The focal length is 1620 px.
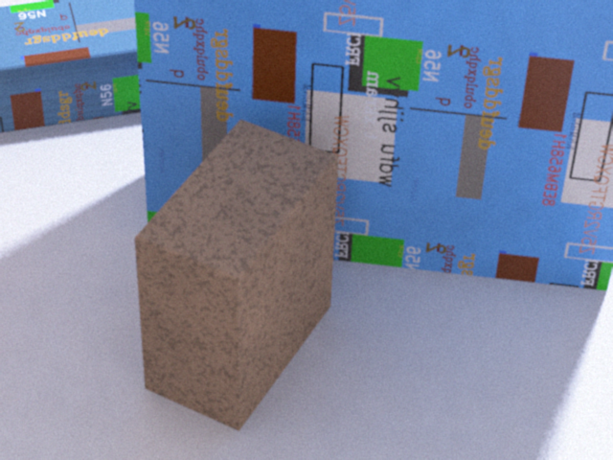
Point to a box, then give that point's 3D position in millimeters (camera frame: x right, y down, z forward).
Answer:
(237, 272), at (-23, 14, 538)

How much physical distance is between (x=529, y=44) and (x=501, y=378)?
130 mm

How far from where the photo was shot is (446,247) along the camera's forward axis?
642 mm

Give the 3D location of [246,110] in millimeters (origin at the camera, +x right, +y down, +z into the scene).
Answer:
(-22, -45, 607)

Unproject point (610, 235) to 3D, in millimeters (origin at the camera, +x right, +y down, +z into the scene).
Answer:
(118, 2, 626)

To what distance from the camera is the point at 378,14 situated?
1.863 ft

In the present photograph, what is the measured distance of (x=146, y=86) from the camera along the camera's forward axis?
60.5 cm

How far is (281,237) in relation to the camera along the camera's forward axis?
55.8cm

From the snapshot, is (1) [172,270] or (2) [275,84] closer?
(1) [172,270]

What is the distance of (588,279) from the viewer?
0.64 m

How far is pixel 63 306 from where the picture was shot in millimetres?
635

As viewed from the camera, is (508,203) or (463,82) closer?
(463,82)

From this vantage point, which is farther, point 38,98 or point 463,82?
point 38,98

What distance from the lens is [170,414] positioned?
59.8 centimetres

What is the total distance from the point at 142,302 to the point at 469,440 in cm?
13.0

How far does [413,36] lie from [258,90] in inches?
2.52

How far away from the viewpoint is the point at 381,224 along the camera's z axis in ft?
2.10

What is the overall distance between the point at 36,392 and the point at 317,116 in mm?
147
